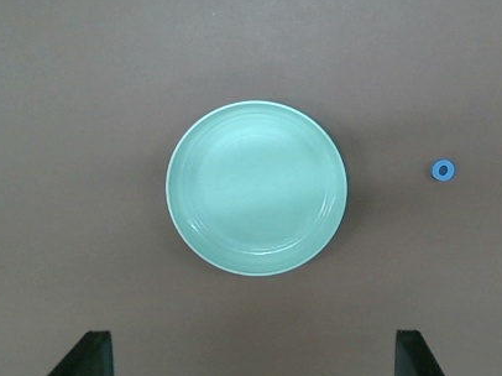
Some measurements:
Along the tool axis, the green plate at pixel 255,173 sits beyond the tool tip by 38.0 centimeters.
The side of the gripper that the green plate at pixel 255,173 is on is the left.
